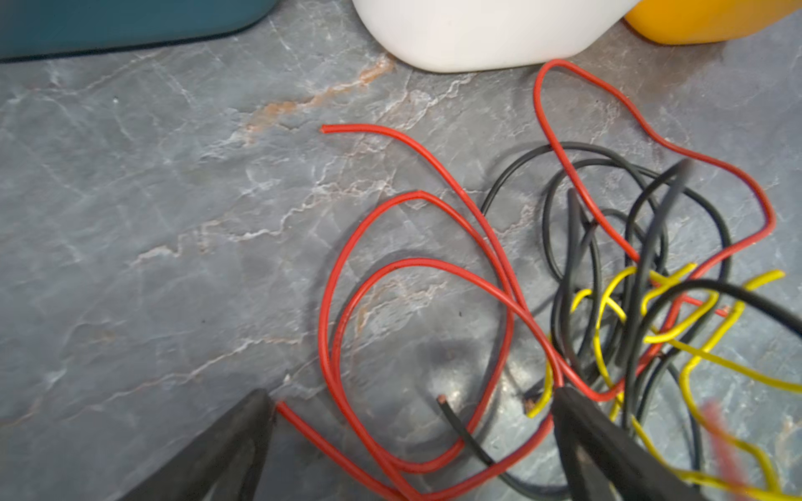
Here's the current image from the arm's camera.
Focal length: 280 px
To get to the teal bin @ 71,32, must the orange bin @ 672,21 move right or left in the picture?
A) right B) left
B
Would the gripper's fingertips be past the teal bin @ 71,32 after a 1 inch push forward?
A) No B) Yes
A
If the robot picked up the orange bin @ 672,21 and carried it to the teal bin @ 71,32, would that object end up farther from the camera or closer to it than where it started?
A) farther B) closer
B
